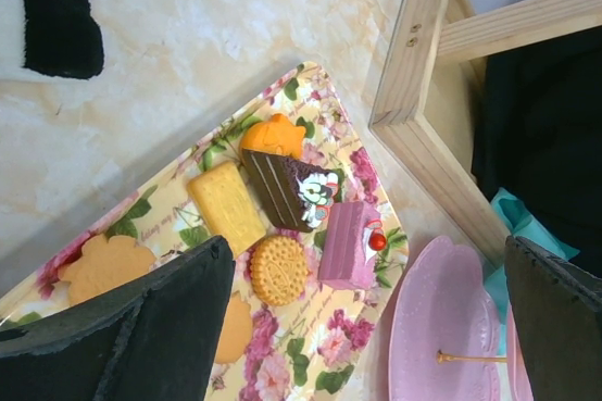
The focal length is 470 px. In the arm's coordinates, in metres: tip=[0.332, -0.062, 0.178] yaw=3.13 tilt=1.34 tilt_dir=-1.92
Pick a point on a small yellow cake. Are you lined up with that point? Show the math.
Small yellow cake: at (216, 188)
Where the gripper would land if lowered vertically: (111, 276)
Error right in the image ≈ 0.049 m
Error up in the image ≈ 0.057 m
Image right, in the arm's axes = (cos(yaw), sin(yaw)) = (cos(3.13), sin(3.13)) = (-1.000, 0.012)
Image up, in the arm's axes = (-sin(yaw), cos(yaw)) = (-0.012, -1.000)
Move = error right * image right + error up * image up = 0.049 * (-1.000, 0.012) + 0.057 * (-0.012, -1.000) = (-0.050, -0.056) m
Target = tip + move = (0.332, -0.062) + (-0.050, -0.056) = (0.282, -0.118) m
Length of the move = sqrt((-0.050)^2 + (-0.056)^2) = 0.075 m
Lined up (within 0.02 m)? 0.075 >= 0.02, so no
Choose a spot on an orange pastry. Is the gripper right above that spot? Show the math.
Orange pastry: at (274, 136)
Where the gripper would land if lowered vertically: (111, 276)
Error right in the image ≈ 0.086 m
Error up in the image ≈ 0.101 m
Image right, in the arm's axes = (cos(yaw), sin(yaw)) = (cos(3.13), sin(3.13)) = (-1.000, 0.012)
Image up, in the arm's axes = (-sin(yaw), cos(yaw)) = (-0.012, -1.000)
Move = error right * image right + error up * image up = 0.086 * (-1.000, 0.012) + 0.101 * (-0.012, -1.000) = (-0.087, -0.100) m
Target = tip + move = (0.332, -0.062) + (-0.087, -0.100) = (0.245, -0.162) m
Length of the move = sqrt((-0.087)^2 + (-0.100)^2) = 0.133 m
Lined up (within 0.02 m)? 0.133 >= 0.02, so no
